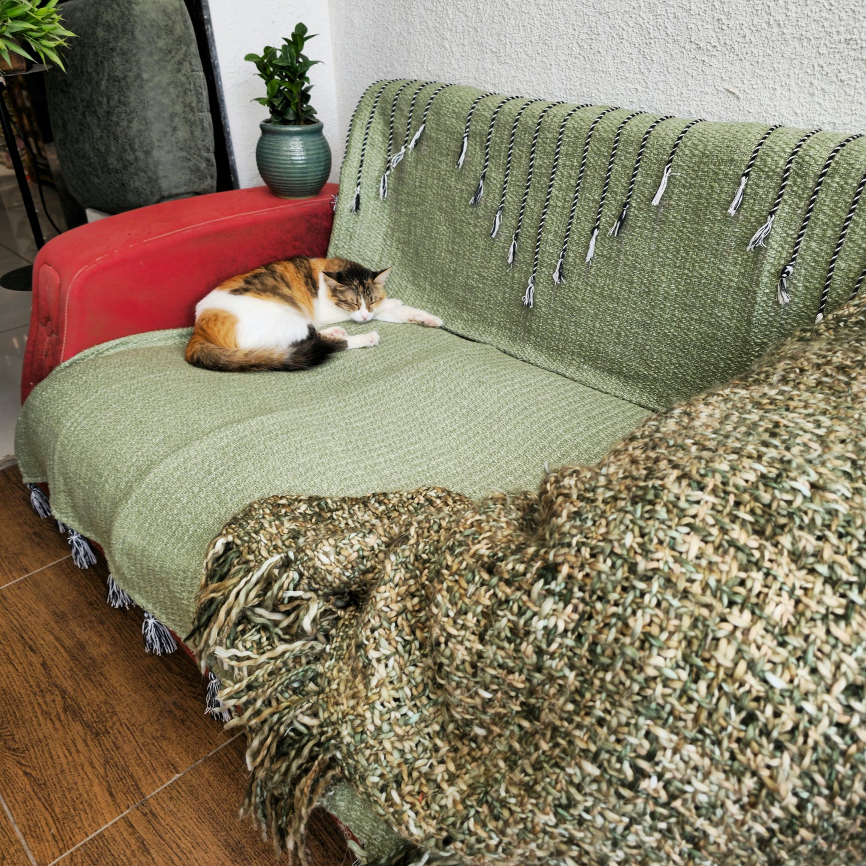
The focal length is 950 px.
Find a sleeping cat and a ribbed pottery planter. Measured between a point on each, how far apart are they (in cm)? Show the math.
Sleeping cat: at (293, 314), depth ≈ 169.0 cm
Ribbed pottery planter: at (293, 159), depth ≈ 179.5 cm
Gap in the image plane ≈ 30.5 cm
Depth gap = 179.5 − 169.0 = 10.5 cm
Straight-line distance = √(gap in the image plane² + depth gap²) = √(30.5² + 10.5²) = 32.3 cm
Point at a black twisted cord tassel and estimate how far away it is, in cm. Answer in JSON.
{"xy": [546, 207], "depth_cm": 153.3}
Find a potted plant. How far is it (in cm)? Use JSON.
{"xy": [289, 121], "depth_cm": 183.0}
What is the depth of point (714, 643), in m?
0.887
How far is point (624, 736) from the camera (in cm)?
89.7
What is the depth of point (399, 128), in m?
1.718
